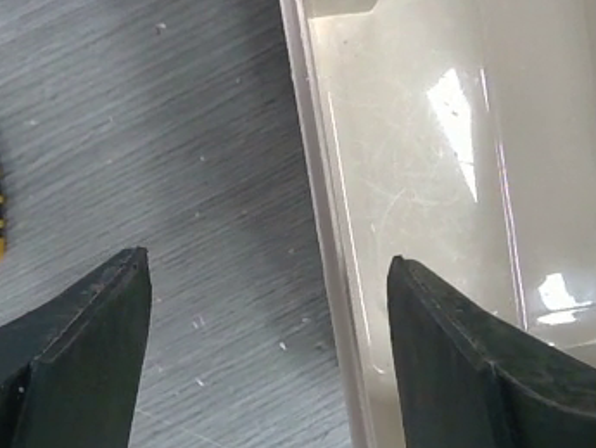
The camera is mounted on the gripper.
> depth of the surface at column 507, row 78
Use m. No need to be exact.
0.27 metres
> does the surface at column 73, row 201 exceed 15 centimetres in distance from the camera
Yes
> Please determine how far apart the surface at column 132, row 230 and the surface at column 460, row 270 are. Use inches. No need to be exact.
5 inches
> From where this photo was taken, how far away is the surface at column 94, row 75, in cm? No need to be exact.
25 centimetres
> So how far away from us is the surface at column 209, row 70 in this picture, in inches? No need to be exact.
10 inches
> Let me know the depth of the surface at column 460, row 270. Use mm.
267 millimetres
